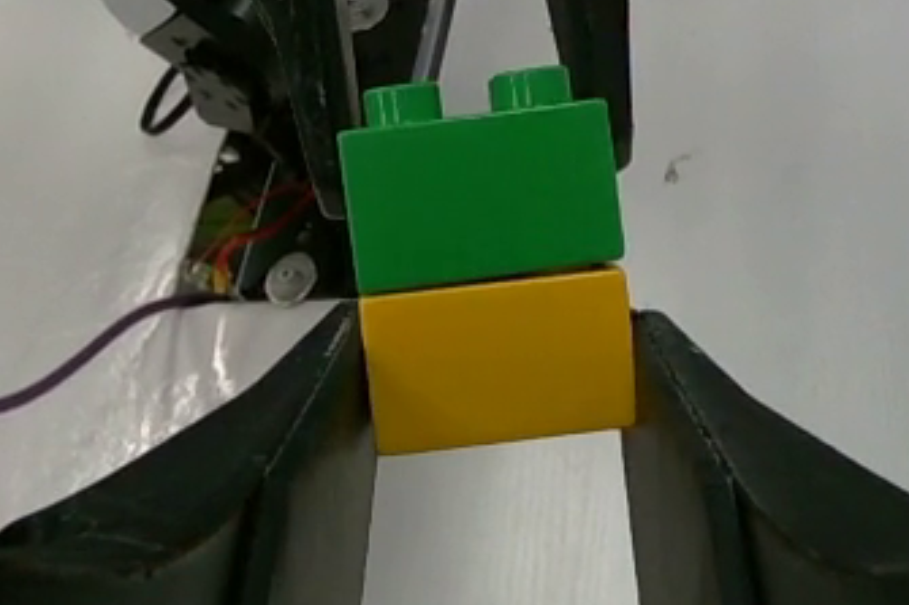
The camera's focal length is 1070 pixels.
depth to the tall green plastic brick: 12.4 centimetres
lens-to-yellow lego distance: 12.5 centimetres
the tall green plastic brick estimated length: 3.1 centimetres
the yellow lego - width: 1.8 centimetres
longest side of the yellow lego: 3.0 centimetres
the tall green plastic brick_width: 1.9 centimetres
